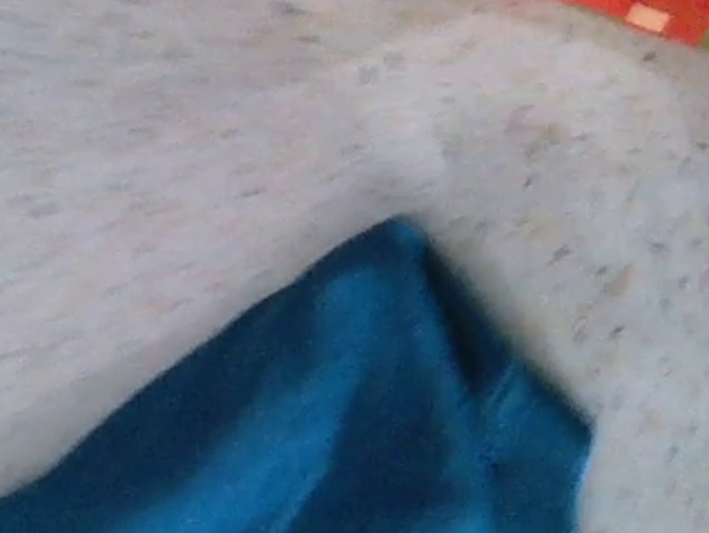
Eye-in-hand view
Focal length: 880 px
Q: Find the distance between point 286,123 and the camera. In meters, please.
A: 0.218
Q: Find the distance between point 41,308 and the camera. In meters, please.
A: 0.233
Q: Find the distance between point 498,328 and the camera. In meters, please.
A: 0.215
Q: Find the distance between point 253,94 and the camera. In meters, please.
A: 0.218
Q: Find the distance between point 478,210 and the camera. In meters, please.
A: 0.213
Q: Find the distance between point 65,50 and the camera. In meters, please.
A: 0.224
